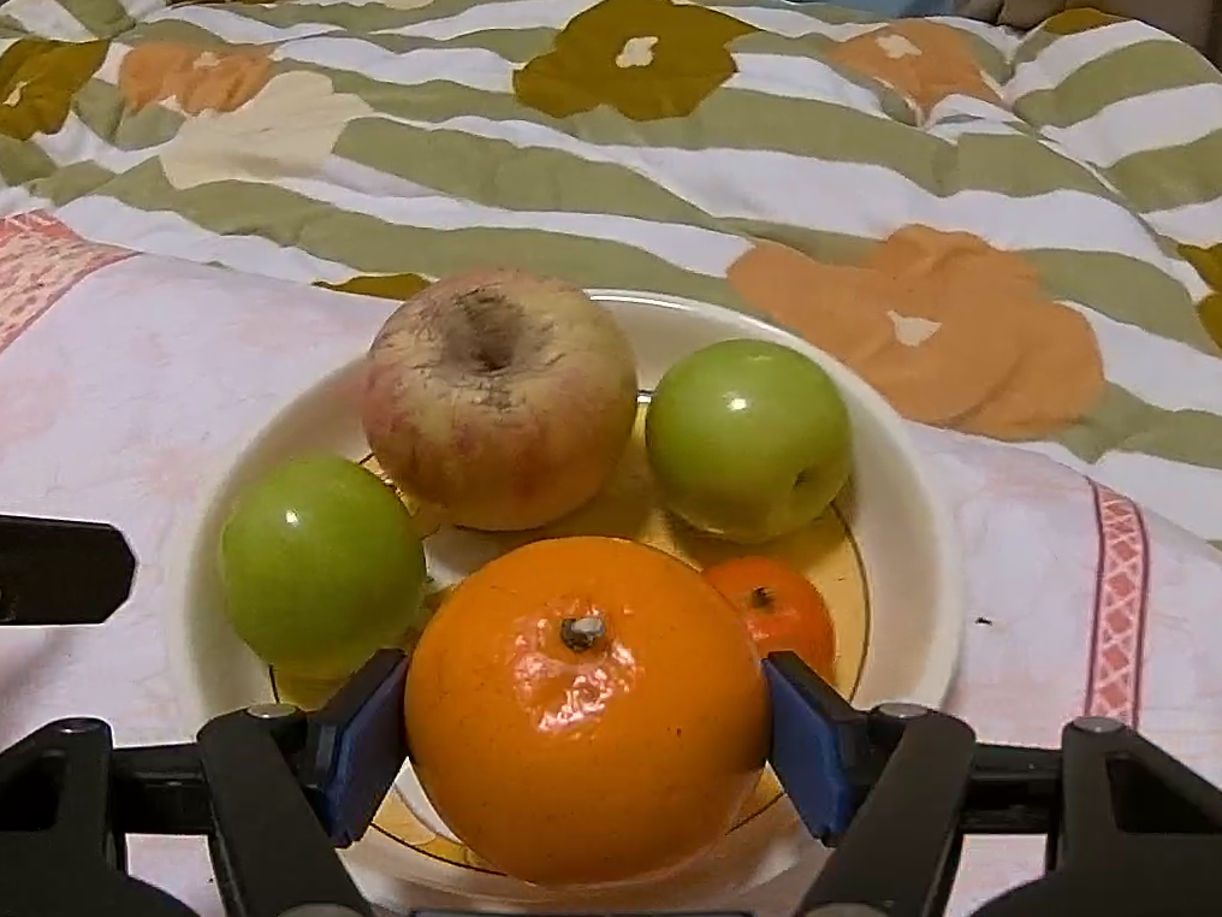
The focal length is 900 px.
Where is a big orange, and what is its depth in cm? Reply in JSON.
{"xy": [582, 690], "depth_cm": 11.5}
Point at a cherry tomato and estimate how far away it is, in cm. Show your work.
Pixel: (783, 614)
Endpoints: (741, 556), (829, 678)
Apparent size = √((829 − 741)² + (678 − 556)²) = 150 px
True size ≈ 3.5 cm
Distance = focal length × true size / apparent size = 900 × 3.5 / 150 = 21.0 cm
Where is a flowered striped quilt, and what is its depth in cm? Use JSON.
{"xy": [1050, 238], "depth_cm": 62.8}
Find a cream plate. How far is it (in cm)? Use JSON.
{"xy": [883, 558], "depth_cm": 22.7}
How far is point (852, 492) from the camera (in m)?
0.243
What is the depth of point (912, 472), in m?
0.224
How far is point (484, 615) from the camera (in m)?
0.125
